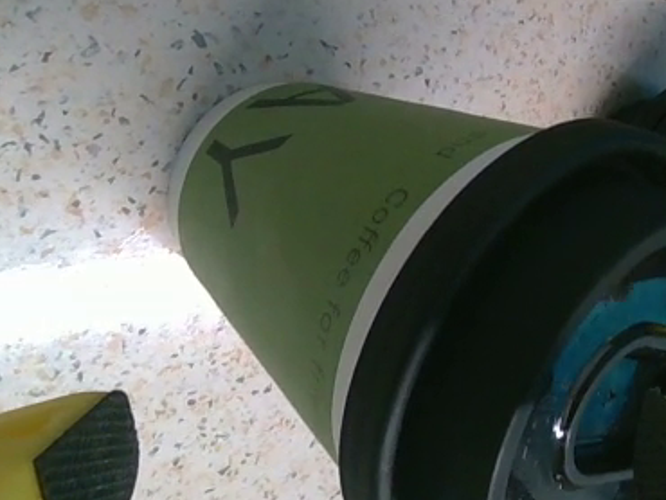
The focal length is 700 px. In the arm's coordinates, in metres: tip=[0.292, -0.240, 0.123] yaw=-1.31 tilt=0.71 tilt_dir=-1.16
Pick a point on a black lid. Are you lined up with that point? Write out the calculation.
Black lid: at (573, 168)
Where the gripper would land if lowered vertically: (363, 411)
Error right in the picture ≈ 0.041 m
Error up in the picture ≈ 0.026 m
Picture right, in the arm's axes = (cos(yaw), sin(yaw)) = (cos(-1.31), sin(-1.31)) = (0.258, -0.966)
Picture up, in the arm's axes = (-sin(yaw), cos(yaw)) = (0.966, 0.258)
Move = error right × picture right + error up × picture up = 0.041 × (0.258, -0.966) + 0.026 × (0.966, 0.258) = (0.036, -0.033) m
Goal = tip + move = (0.292, -0.240) + (0.036, -0.033) = (0.328, -0.273) m
Length of the move = √(0.036² + (-0.033)²) = 0.049 m
Lined up (within 0.02 m)? 0.049 ≥ 0.02, so no
